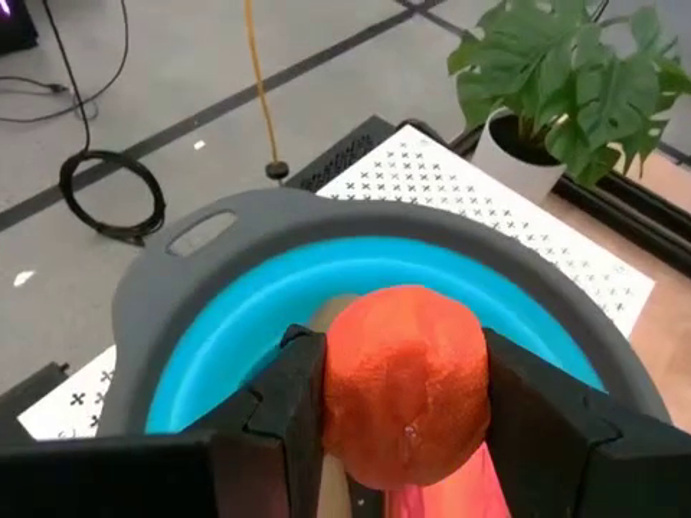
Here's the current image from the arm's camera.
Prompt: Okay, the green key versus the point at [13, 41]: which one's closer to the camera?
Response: green key not visible

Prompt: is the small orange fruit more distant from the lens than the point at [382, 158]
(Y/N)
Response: N

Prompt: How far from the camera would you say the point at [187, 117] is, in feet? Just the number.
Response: 5.9

